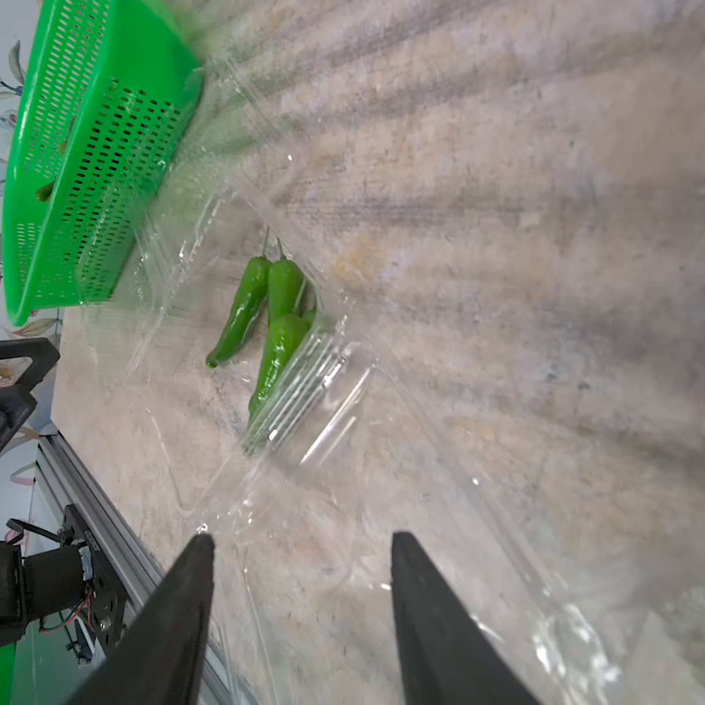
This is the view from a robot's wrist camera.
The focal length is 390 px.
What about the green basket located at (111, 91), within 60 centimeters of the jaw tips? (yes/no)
Yes.
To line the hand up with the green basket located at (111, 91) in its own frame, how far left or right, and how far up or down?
15.3 centimeters left, 11.1 centimeters up.
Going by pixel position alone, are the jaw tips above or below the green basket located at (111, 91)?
Below.
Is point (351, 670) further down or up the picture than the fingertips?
Down.
